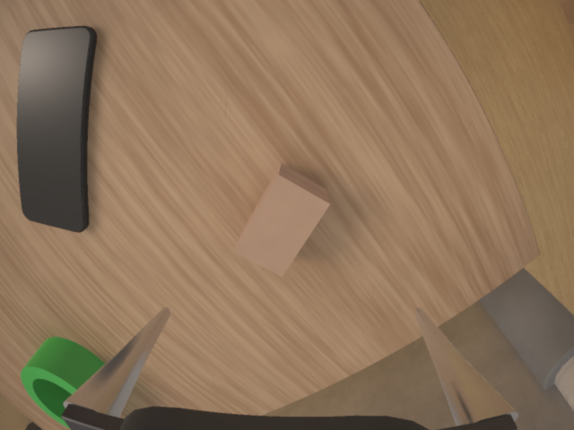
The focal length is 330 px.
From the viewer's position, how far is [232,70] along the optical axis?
0.623 ft

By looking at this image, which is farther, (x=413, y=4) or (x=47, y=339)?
(x=47, y=339)

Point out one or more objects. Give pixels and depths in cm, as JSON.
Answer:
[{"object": "block", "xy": [282, 220], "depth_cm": 19.1}, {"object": "phone", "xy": [55, 125], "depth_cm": 19.6}]

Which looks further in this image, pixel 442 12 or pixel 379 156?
pixel 442 12

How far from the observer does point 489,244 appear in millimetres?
225

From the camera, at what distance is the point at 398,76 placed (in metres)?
0.19

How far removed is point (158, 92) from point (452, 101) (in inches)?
7.51

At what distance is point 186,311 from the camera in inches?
10.01

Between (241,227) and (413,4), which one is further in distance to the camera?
(241,227)

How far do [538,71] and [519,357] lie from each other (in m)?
1.17

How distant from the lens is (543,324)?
300 millimetres

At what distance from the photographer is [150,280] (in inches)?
9.67

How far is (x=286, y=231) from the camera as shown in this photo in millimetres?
193

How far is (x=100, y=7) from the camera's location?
6.84 inches

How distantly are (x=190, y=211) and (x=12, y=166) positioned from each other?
0.568 ft

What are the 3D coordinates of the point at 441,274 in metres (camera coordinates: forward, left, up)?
(0.235, -0.119, -0.046)

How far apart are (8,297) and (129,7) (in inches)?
12.26

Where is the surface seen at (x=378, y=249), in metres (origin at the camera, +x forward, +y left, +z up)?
(0.229, -0.064, -0.025)
